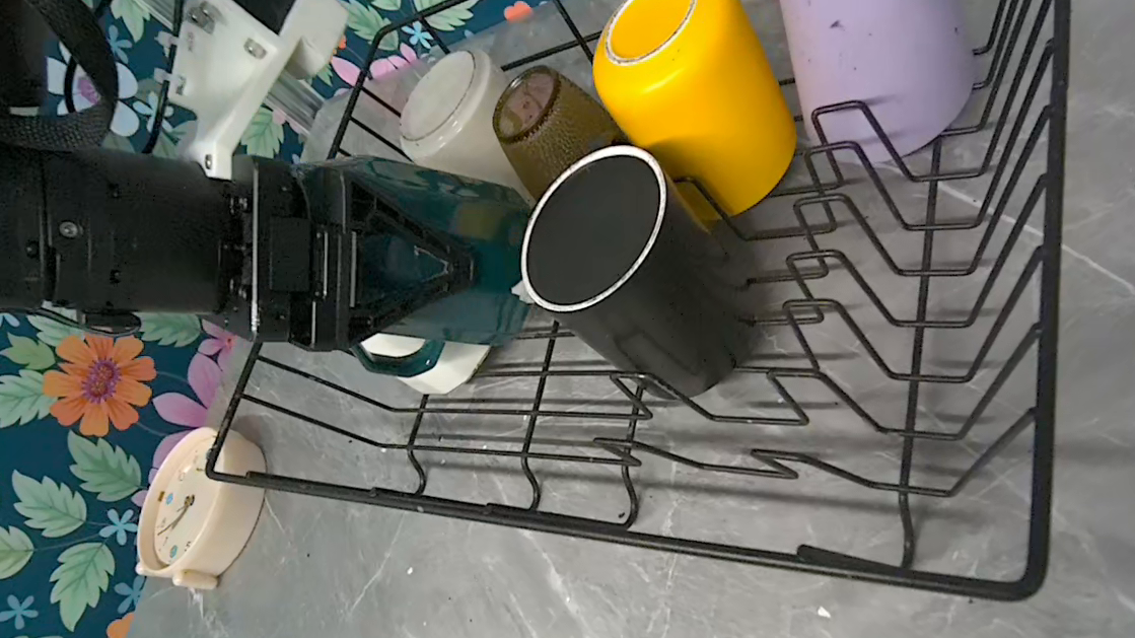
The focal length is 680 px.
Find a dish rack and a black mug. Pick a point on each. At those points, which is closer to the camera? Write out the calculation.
Dish rack: at (859, 459), depth ~ 33.4 cm
Black mug: at (623, 262), depth ~ 28.7 cm
Depths: 28.7 < 33.4
Answer: black mug
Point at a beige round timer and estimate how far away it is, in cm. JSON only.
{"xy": [197, 515], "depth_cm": 58.2}
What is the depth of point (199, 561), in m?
0.564
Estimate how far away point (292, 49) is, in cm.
27.2
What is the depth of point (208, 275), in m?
0.259
